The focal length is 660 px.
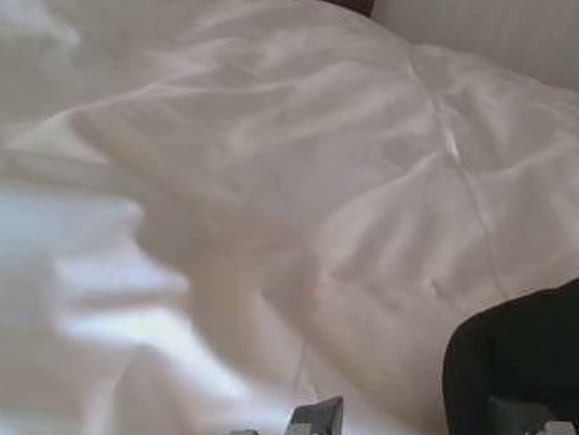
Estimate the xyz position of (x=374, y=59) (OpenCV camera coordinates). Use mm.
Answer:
(126, -232, 983)

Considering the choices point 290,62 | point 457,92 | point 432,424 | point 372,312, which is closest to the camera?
point 432,424

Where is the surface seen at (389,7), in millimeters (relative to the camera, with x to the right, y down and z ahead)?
(501, -1039, 3318)

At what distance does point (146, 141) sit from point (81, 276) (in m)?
0.177

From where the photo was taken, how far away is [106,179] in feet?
1.127

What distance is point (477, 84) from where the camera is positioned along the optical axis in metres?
1.071

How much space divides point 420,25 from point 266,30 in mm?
2550

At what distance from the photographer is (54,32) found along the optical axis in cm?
64.1

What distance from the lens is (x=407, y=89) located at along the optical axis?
2.777ft

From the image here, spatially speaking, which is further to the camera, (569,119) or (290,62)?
(569,119)

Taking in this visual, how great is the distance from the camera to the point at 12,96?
0.479 m

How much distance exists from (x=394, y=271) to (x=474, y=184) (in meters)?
0.215

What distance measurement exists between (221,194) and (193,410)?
0.713 feet

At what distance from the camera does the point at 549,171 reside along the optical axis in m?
0.716

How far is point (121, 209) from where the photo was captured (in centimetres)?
31.7

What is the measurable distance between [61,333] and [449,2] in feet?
10.975

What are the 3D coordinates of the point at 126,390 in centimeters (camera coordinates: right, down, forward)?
(-5.7, 6.2, 23.9)

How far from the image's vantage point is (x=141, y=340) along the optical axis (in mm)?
262

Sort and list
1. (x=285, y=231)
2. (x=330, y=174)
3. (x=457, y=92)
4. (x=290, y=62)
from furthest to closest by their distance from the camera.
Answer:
(x=457, y=92), (x=290, y=62), (x=330, y=174), (x=285, y=231)

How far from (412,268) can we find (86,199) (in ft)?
0.648

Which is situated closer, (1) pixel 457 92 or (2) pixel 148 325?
(2) pixel 148 325

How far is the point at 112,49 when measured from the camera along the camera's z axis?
2.216 ft

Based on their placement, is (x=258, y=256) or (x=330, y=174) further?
(x=330, y=174)
